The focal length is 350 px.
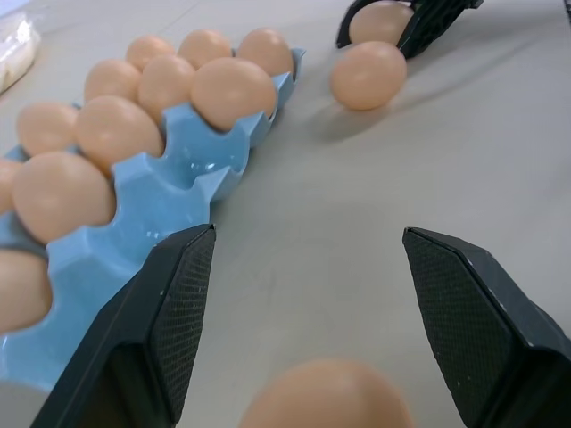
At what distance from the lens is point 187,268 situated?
76 millimetres

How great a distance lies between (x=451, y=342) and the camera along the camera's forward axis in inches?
3.03

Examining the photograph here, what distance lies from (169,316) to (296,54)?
0.212 meters

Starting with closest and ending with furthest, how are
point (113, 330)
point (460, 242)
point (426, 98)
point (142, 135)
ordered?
point (113, 330), point (460, 242), point (142, 135), point (426, 98)

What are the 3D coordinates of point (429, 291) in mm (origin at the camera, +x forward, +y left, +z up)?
(89, -36, -19)

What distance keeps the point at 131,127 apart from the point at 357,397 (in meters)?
0.162

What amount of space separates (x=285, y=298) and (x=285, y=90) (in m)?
0.135

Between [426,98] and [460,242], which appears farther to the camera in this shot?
[426,98]

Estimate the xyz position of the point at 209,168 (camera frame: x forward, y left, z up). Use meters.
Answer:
(0.194, 0.041, 0.025)

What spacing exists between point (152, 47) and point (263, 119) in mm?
110

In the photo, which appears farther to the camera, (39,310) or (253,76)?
(253,76)

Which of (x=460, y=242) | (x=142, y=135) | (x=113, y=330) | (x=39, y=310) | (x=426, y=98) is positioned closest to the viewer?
(x=113, y=330)

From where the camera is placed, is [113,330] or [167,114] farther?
[167,114]

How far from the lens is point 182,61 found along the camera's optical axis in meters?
0.214

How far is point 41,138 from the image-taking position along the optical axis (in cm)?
19.8

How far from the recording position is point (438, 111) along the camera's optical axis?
219mm

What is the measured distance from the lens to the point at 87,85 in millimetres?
220

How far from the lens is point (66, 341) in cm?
13.8

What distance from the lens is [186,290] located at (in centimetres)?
7.5

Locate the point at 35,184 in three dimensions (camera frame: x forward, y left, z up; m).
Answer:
(0.158, 0.113, 0.014)

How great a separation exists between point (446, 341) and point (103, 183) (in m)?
0.157

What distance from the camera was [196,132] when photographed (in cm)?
19.6

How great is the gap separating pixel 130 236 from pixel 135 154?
0.047 metres
